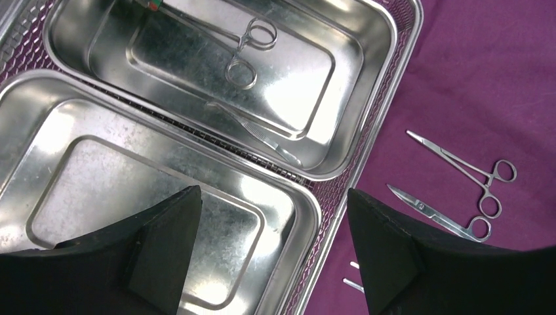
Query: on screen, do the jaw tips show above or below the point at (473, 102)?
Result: below
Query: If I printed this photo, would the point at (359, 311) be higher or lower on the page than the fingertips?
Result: lower
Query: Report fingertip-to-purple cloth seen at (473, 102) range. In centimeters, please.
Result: about 28.2 cm
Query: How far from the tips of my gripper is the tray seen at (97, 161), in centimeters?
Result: about 16.9 cm
